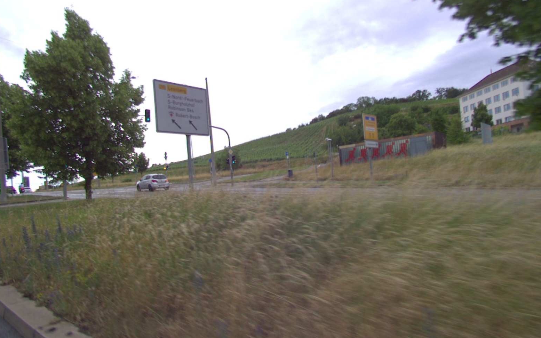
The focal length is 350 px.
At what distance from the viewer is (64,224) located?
24.0 feet

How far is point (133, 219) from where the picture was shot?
7075 millimetres

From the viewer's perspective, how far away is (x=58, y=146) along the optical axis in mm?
14113

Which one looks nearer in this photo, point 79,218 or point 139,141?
point 79,218

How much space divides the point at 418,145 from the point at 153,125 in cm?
3682

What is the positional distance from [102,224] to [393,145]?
41063 mm

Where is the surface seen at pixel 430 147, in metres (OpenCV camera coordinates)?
(18.42, -2.42, 40.77)

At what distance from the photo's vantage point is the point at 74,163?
46.3ft

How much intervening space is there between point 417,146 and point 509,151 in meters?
10.9

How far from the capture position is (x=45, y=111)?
13933 millimetres

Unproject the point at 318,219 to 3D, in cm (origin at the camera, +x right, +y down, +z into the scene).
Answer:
(75, 76, 543)

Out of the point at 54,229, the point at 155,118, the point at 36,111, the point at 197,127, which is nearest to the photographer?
the point at 54,229

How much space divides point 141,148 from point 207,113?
5.03m

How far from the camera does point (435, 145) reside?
40.5m

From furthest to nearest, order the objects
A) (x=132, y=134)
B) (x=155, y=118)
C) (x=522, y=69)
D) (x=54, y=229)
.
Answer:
1. (x=132, y=134)
2. (x=155, y=118)
3. (x=54, y=229)
4. (x=522, y=69)

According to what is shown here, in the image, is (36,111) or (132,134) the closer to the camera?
(36,111)

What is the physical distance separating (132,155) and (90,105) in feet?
9.02

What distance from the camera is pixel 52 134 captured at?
545 inches

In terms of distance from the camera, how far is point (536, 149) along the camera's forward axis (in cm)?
2936

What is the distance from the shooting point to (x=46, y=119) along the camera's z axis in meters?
15.1

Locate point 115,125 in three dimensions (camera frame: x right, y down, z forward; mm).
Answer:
(-6978, -1919, 15434)

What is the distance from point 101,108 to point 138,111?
2496 millimetres

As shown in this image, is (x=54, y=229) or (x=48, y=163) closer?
(x=54, y=229)
